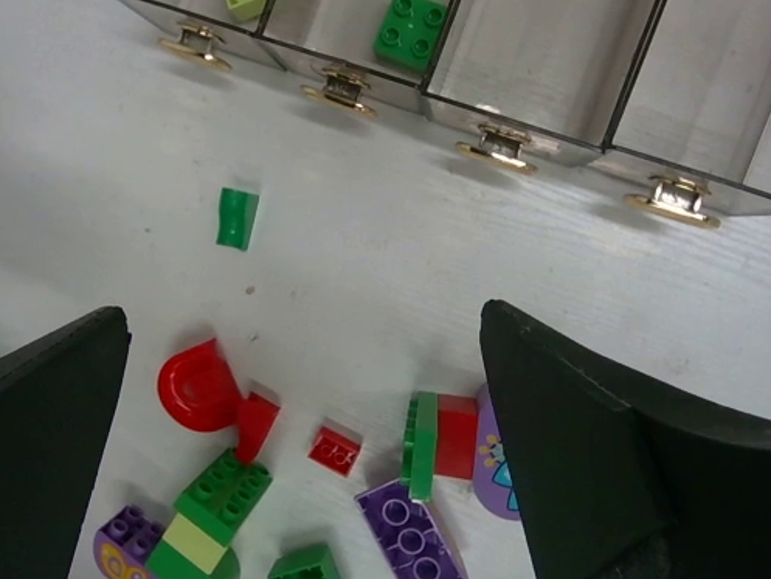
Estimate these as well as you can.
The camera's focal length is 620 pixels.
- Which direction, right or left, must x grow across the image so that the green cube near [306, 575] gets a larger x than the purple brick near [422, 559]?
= left
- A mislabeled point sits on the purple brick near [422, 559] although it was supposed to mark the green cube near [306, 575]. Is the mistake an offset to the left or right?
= right
